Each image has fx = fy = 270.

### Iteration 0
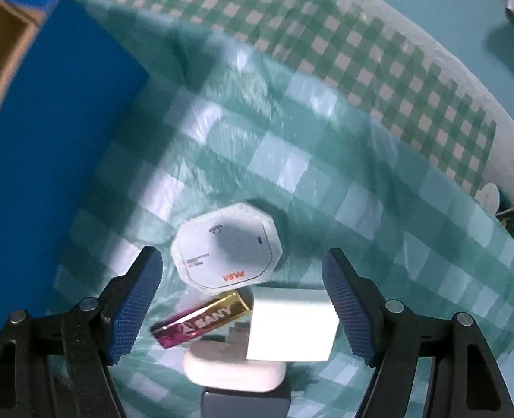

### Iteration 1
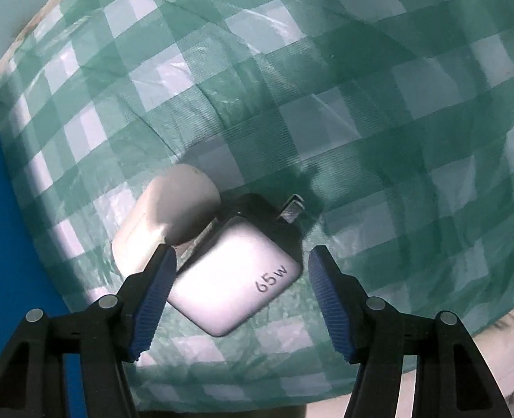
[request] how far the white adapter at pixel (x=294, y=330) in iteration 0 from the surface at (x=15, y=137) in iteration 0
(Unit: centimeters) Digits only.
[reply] 18.6
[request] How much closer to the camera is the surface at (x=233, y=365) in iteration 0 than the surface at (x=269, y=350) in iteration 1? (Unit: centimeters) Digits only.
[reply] 2.5
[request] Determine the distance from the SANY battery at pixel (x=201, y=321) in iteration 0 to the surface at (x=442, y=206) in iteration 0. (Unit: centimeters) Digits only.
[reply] 20.1
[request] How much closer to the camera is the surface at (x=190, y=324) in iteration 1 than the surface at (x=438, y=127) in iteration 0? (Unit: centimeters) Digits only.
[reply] 30.5
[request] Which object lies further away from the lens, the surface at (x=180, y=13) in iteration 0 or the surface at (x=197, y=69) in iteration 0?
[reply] surface at (x=180, y=13) in iteration 0
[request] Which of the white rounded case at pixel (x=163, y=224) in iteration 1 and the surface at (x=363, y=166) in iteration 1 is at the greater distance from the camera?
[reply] surface at (x=363, y=166) in iteration 1
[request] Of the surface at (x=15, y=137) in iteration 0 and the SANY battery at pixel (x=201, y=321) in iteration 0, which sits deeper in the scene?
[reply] SANY battery at pixel (x=201, y=321) in iteration 0
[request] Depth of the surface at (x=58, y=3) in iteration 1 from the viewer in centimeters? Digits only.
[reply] 12.7
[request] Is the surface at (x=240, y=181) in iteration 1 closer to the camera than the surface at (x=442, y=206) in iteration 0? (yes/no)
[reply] yes
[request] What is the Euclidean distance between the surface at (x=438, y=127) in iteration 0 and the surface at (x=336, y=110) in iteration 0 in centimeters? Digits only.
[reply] 50.1
